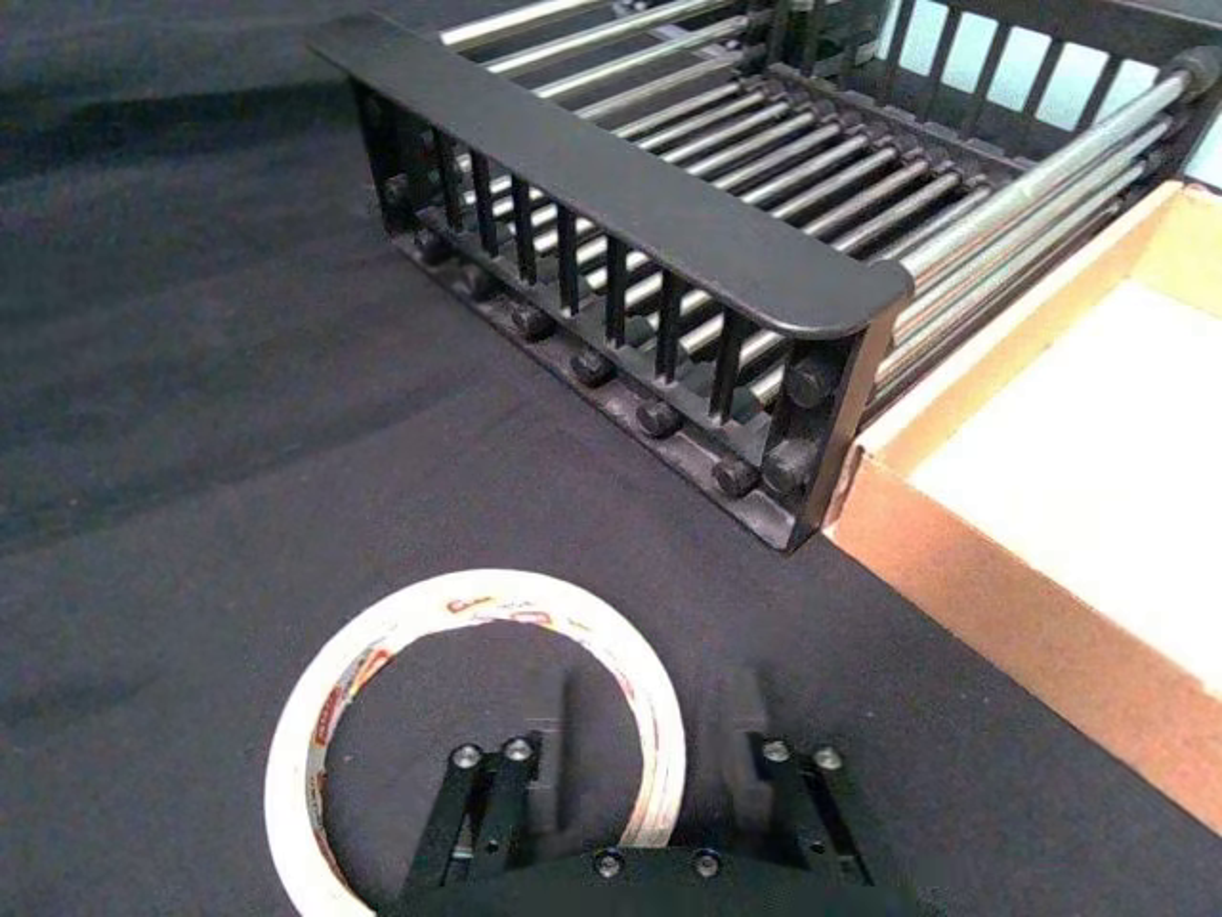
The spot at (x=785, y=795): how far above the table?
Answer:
3.8 centimetres
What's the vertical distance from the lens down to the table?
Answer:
17.8 centimetres
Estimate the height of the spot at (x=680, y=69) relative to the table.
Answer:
3.0 centimetres
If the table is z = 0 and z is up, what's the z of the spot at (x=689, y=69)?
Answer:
3.1 centimetres
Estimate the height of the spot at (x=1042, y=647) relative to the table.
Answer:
1.7 centimetres
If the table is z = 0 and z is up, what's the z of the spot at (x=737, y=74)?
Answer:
1.9 centimetres
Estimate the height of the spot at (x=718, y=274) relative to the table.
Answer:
8.7 centimetres
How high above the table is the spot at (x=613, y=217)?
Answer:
8.6 centimetres
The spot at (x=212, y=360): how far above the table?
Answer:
0.0 centimetres
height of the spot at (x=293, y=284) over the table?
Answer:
0.0 centimetres
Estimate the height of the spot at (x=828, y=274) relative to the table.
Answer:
8.7 centimetres
